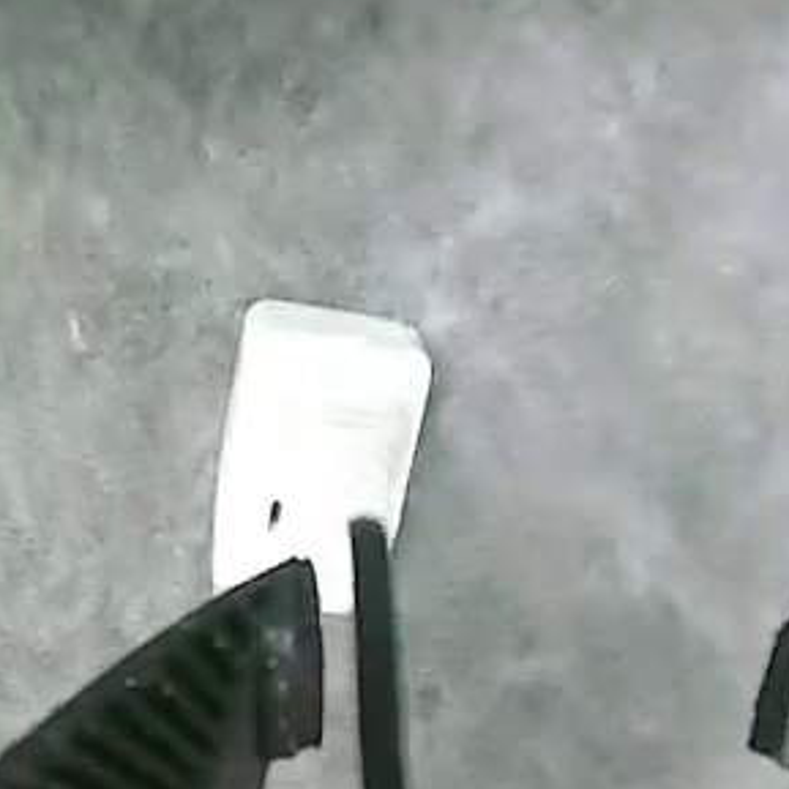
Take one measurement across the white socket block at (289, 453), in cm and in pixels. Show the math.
True span: about 3.2 cm
Edges: (224, 441), (406, 475)
Span in pixels = sqrt((406 - 224)^2 + (475 - 441)^2) = 185 px
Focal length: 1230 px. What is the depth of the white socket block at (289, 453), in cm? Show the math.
Depth = focal length * true span / span in pixels = 1230 * 3.2 / 185 = 21.3 cm
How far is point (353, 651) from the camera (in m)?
0.232
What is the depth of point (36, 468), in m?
0.212
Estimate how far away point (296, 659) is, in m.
0.121
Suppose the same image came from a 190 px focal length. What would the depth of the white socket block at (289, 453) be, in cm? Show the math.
Depth = focal length * true span / span in pixels = 190 * 3.2 / 185 = 3.3 cm
